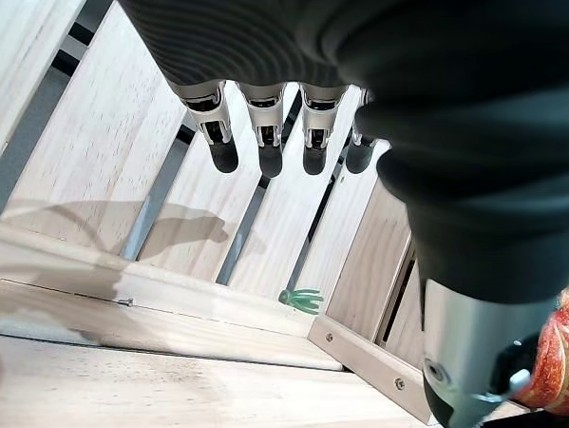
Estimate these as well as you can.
**Along the viewing direction, how far away is the surface at (x=98, y=83)?**
Roughly 18.6 cm.

**Could you check if the surface at (x=7, y=177) is closer to the camera than 10 cm? Write 1 for yes and 0 for no.**
0

**Compute the depth of the surface at (x=312, y=381) in camera coordinates.**
Roughly 18.2 cm.

**between the surface at (x=196, y=202) and the surface at (x=99, y=110) which is further from camera**
The surface at (x=196, y=202).

**Which of the surface at (x=235, y=412) and the surface at (x=3, y=57) is at the front, depth-wise?**
The surface at (x=235, y=412).

**What is the Euclidean distance between the surface at (x=3, y=57) and the surface at (x=196, y=202)?**
Roughly 12.6 cm.

**how far apart the surface at (x=312, y=381) and the surface at (x=7, y=177)**
Roughly 21.2 cm.

